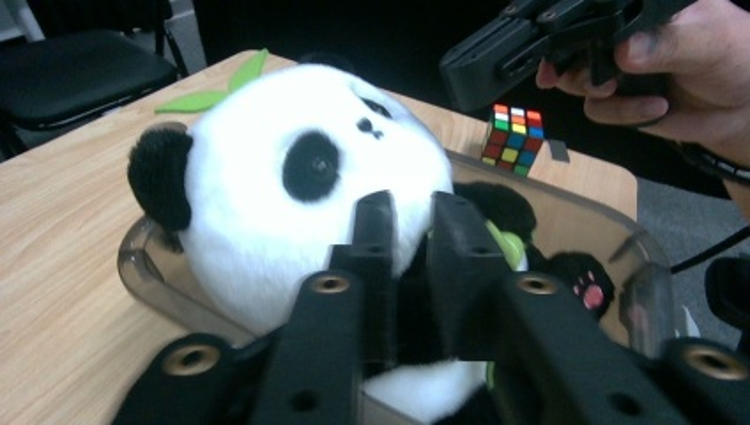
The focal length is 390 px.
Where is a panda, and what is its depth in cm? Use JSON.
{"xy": [252, 181], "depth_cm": 14.4}
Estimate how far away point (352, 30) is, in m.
1.08
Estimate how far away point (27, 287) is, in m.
0.29
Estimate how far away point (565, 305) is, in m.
0.07
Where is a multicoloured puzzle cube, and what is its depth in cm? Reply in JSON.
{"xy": [513, 142], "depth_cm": 41.1}
